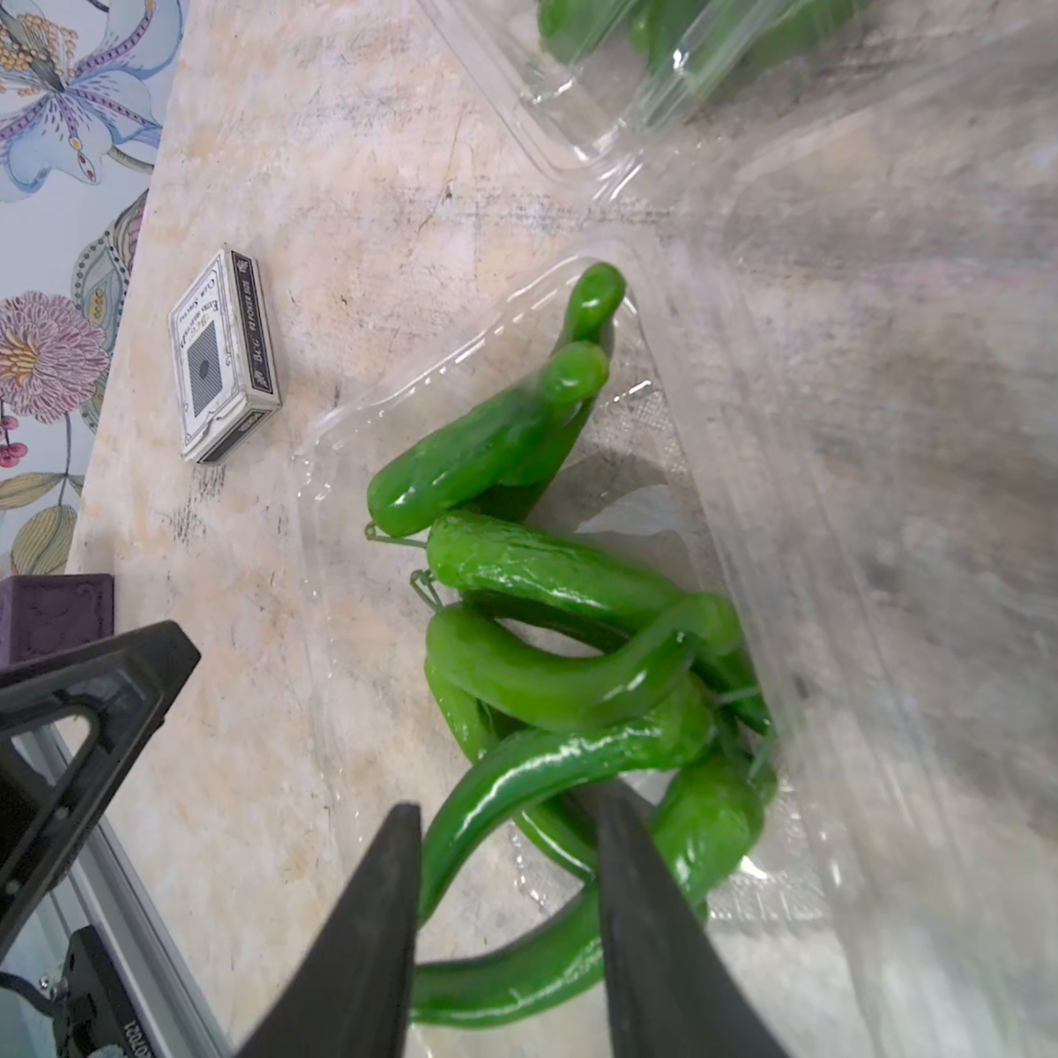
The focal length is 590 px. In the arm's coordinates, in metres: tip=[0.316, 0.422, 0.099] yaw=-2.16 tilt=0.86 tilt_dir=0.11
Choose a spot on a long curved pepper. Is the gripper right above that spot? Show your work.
Long curved pepper: at (532, 763)
Where the gripper would land: (616, 790)
Offset right in the picture ≈ -0.018 m
Offset up in the picture ≈ 0.004 m
Picture right, in the arm's axes = (cos(yaw), sin(yaw)) = (cos(-2.16), sin(-2.16)) = (-0.556, -0.831)
Picture up, in the arm's axes = (-sin(yaw), cos(yaw)) = (0.831, -0.556)
Move = offset right × picture right + offset up × picture up = -0.018 × (-0.556, -0.831) + 0.004 × (0.831, -0.556) = (0.013, 0.013) m
New position = tip + move = (0.316, 0.422) + (0.013, 0.013) = (0.329, 0.435) m
Length of the move = √(0.013² + 0.013²) = 0.018 m
Lined up (within 0.02 m)? 0.018 < 0.02, so yes
